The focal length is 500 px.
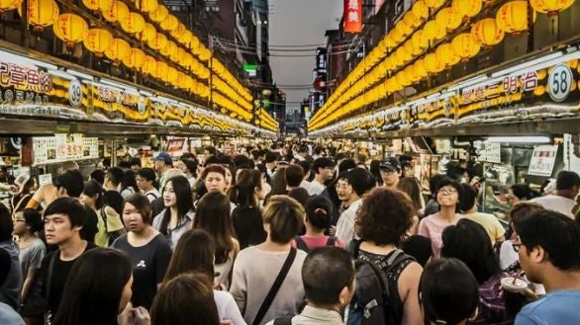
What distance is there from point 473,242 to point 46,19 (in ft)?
28.5

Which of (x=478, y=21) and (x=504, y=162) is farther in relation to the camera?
(x=504, y=162)

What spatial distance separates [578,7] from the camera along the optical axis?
12.0 m

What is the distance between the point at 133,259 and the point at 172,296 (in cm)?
263

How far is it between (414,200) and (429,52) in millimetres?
7073

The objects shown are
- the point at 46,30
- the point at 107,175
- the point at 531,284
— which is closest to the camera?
the point at 531,284

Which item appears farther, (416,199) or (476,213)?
(416,199)

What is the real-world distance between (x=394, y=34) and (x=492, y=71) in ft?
21.1

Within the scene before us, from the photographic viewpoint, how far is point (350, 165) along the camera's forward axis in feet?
36.9

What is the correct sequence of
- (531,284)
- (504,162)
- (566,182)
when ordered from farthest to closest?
(504,162) > (566,182) > (531,284)

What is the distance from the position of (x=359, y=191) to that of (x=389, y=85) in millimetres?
12445

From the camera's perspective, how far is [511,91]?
33.3ft

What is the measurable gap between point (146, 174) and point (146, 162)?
1177 centimetres

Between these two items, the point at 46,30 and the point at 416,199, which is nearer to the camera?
the point at 416,199

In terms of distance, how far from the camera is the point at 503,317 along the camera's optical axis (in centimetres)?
379

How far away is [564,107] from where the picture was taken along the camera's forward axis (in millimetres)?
8045

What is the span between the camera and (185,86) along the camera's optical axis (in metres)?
20.2

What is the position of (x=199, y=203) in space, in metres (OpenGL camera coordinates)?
(-0.97, -0.43, -5.34)

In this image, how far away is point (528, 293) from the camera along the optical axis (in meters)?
3.75

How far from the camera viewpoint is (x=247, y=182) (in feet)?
25.2

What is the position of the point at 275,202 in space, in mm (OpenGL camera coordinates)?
(-137, -374, -4715)

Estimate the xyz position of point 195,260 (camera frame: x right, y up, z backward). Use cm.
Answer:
(-73, -75, -382)

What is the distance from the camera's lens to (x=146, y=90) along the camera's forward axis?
16647 mm
